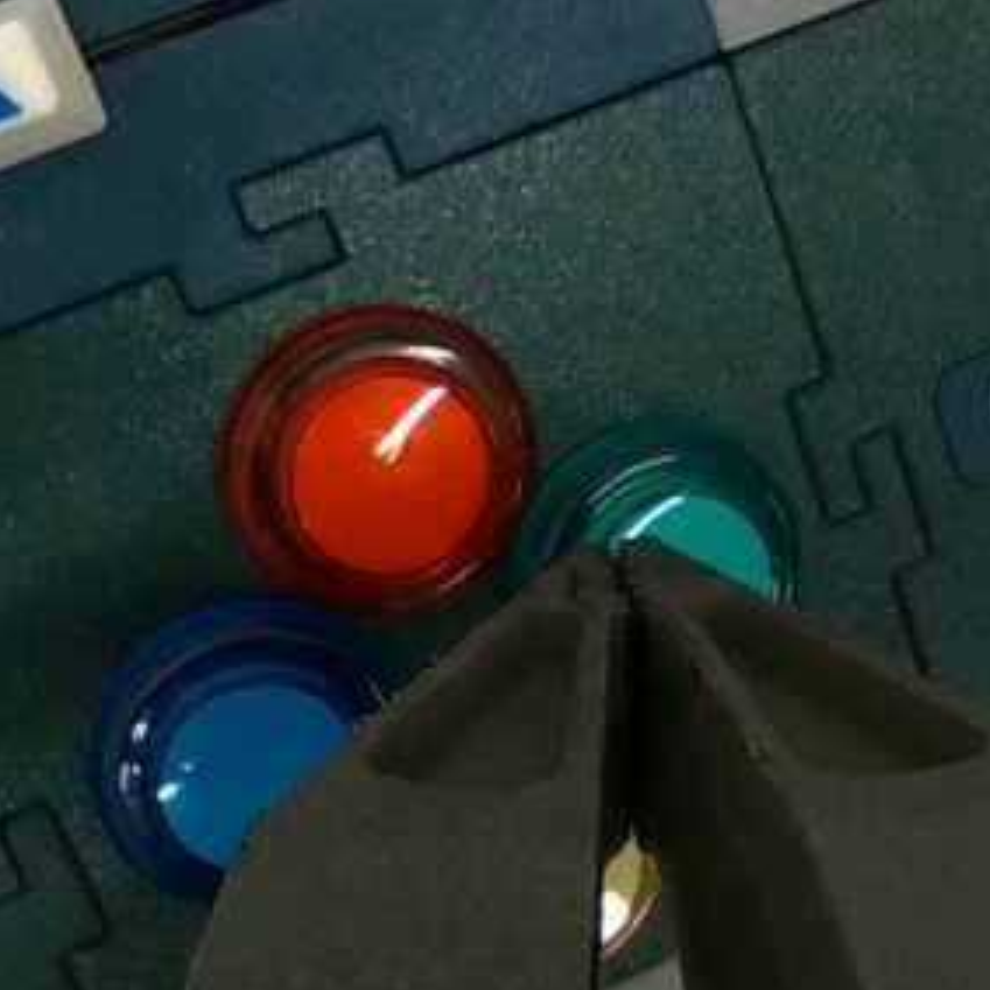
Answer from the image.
Work out how far the blue button at (222, 743) is from the camera's viewpoint. Report lengths in cm.
14.9
I'm about to grab the red button at (379, 467). How wide is it (cm)?
3.2
